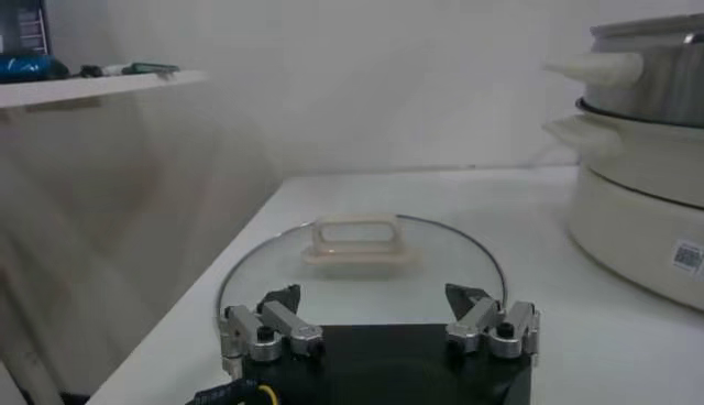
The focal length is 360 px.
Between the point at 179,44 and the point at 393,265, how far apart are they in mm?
565

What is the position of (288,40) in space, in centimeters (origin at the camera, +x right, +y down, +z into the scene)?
(-11.6, -28.7, 62.3)

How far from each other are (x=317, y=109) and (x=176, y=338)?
466 mm

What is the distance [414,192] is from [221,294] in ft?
1.110

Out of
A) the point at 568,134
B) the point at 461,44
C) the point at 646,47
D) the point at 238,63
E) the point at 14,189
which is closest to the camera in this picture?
the point at 646,47

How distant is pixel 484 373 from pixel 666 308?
0.854ft

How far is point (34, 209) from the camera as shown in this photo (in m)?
0.808

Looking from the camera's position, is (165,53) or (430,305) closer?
(430,305)

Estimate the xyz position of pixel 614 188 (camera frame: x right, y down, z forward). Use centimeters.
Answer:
(23.2, -1.5, 32.1)

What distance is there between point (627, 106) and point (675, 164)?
59 millimetres

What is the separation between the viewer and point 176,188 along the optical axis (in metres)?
0.752

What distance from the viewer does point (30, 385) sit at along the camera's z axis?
0.980m

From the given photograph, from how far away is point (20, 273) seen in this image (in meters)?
0.883

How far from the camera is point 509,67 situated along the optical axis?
600 mm

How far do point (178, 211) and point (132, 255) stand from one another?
179mm

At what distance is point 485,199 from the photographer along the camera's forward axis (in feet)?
1.749

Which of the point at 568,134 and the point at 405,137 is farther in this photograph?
the point at 405,137

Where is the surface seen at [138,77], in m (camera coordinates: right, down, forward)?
(-0.254, -0.150, 0.419)

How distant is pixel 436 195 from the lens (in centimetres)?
56.6

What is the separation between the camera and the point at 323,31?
61.1cm

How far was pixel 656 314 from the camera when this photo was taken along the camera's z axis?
29.1 cm

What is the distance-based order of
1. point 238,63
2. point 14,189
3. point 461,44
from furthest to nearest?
1. point 14,189
2. point 238,63
3. point 461,44

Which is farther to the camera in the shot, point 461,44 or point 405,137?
point 405,137
